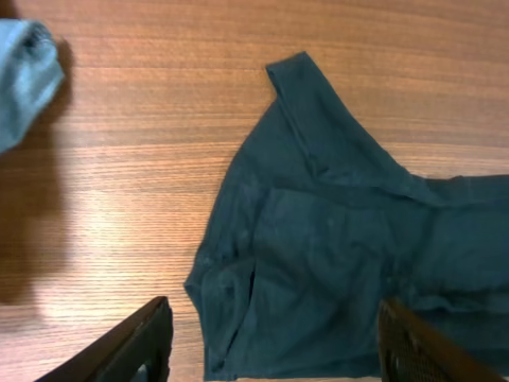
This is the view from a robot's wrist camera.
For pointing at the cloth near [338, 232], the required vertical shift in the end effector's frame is down.
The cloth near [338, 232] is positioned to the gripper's right.
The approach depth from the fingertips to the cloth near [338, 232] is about 18.2 cm.
